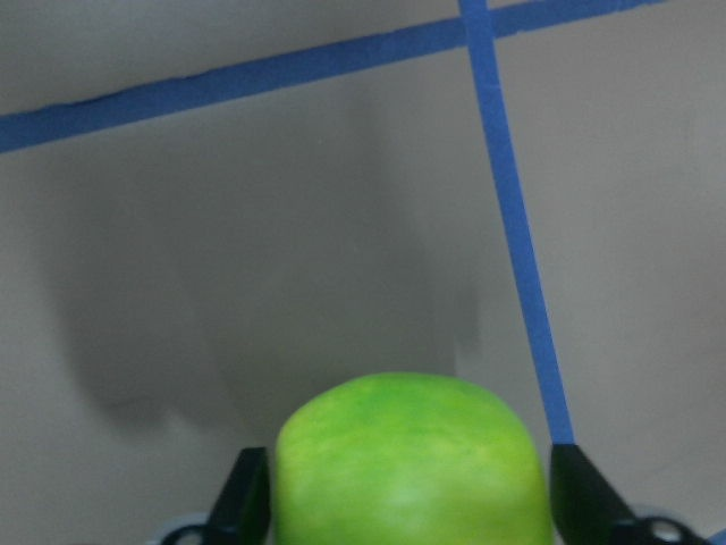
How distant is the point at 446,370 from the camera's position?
7.91 inches

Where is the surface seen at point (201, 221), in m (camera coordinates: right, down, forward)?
(-0.053, -0.017, 0.171)

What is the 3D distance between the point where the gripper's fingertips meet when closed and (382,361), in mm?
42

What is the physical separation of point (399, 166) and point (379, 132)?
0.54 inches

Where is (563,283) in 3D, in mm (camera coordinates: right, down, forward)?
(79, 3, 210)

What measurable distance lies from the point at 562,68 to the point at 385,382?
0.447 ft

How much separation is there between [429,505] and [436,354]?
8.2cm

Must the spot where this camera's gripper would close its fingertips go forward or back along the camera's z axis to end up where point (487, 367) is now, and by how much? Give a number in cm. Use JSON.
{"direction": "forward", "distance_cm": 4.5}

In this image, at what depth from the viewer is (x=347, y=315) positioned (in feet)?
0.615

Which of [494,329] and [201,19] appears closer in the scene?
[201,19]

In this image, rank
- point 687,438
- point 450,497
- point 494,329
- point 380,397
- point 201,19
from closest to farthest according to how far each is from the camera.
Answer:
point 450,497
point 380,397
point 201,19
point 494,329
point 687,438

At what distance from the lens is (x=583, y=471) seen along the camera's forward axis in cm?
13.0

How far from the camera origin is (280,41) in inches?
6.77

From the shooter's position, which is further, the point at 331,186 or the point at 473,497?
the point at 331,186

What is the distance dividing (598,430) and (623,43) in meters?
0.157

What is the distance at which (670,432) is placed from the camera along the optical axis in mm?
235

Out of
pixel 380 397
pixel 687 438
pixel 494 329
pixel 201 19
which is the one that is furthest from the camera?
pixel 687 438

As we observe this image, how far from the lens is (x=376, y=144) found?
183 mm

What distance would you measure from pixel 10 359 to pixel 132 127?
0.264 ft

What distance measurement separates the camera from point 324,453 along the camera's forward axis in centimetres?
13.2

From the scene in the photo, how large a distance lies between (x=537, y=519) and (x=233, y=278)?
11.5 centimetres

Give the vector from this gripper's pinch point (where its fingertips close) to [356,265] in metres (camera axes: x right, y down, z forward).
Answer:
(-0.016, -0.061, 0.026)

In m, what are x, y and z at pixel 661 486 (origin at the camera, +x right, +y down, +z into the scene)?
(0.134, 0.096, 0.238)

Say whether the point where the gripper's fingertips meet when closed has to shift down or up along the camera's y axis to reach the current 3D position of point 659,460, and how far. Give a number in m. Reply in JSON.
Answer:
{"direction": "down", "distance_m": 0.026}

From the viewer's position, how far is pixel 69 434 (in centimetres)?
16.8

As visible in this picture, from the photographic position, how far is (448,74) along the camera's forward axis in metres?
0.187
